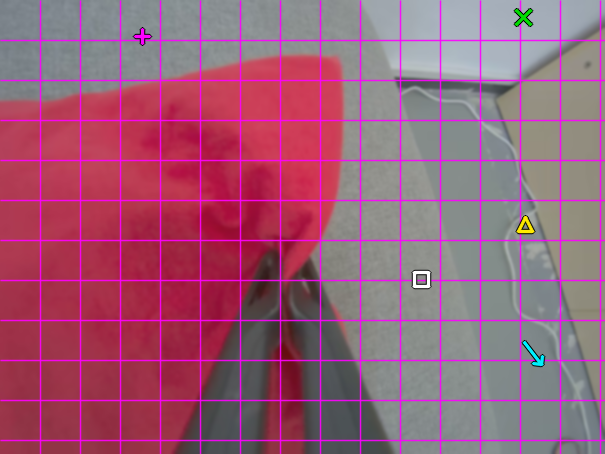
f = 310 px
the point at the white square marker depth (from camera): 21cm.
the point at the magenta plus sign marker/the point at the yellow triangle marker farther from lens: The point at the yellow triangle marker.
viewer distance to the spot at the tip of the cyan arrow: 64cm.
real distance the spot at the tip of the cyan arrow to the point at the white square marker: 64cm.
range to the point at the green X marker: 51cm.
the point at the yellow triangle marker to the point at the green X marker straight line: 45cm.
